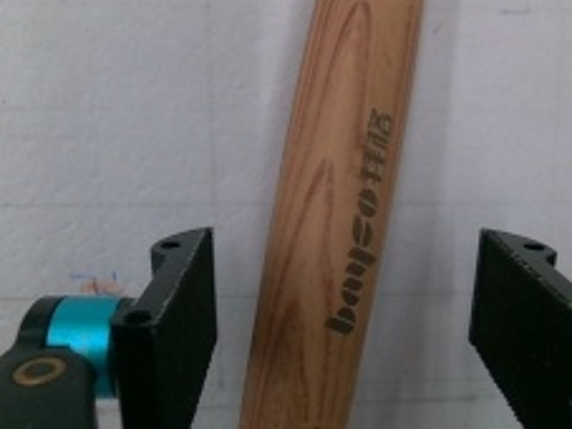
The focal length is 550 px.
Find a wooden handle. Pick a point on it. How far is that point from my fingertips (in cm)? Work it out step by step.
Where the fingertips would meet: pixel (339, 280), depth ≈ 11.4 cm
Wooden handle: pixel (354, 89), depth ≈ 9.4 cm
Forward = object depth − fingertip depth = 9.4 − 11.4 = -2.0 cm
Right of the fingertips ≈ 0.1 cm
Down from the fingertips ≈ -3.4 cm
Total distance = √(forward² + right² + down²) = √((-2.0)² + 0.1² + (-3.4)²) = 3.9 cm
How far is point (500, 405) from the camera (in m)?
0.127
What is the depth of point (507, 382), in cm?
8.5
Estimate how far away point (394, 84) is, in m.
0.096
